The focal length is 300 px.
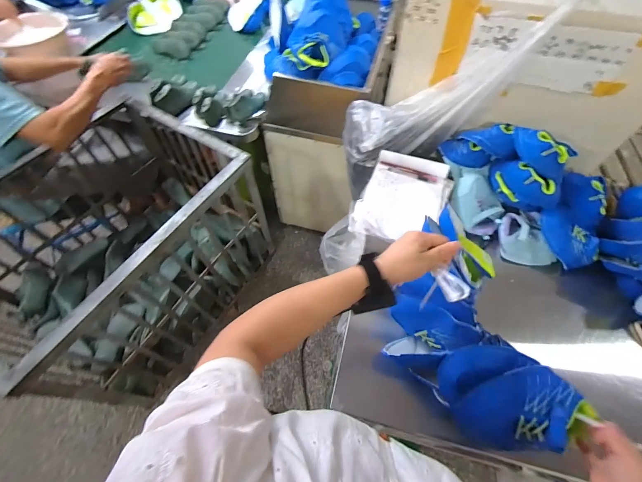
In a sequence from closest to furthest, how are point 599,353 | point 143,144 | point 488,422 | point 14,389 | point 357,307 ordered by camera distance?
point 357,307, point 488,422, point 14,389, point 599,353, point 143,144

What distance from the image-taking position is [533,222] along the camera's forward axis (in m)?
0.871

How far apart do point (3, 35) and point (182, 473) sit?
1.818 m

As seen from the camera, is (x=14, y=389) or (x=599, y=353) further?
(x=599, y=353)

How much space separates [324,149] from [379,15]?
0.657 meters

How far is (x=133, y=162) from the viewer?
121.3cm

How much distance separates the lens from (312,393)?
1.366 m

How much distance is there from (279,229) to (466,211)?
45.04 inches

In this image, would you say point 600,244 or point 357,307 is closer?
point 357,307

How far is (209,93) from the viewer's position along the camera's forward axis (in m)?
1.237

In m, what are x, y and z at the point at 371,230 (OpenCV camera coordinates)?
(0.125, -0.026, 0.751)

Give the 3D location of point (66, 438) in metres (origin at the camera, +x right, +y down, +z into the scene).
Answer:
(-1.130, 0.879, 1.342)

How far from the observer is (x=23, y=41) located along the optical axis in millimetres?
1239

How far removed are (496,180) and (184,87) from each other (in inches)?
46.42

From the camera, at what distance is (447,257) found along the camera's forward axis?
0.401 meters

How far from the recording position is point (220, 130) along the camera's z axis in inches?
47.37

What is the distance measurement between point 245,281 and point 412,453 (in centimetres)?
110.4

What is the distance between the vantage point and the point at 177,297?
1.082 metres

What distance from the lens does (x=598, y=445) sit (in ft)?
1.517

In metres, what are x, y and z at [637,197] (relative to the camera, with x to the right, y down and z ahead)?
(0.835, -0.115, 0.796)

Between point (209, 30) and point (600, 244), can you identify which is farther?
point (209, 30)

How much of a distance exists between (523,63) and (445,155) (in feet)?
0.859

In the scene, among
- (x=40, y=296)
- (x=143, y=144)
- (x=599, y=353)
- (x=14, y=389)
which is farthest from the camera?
(x=143, y=144)
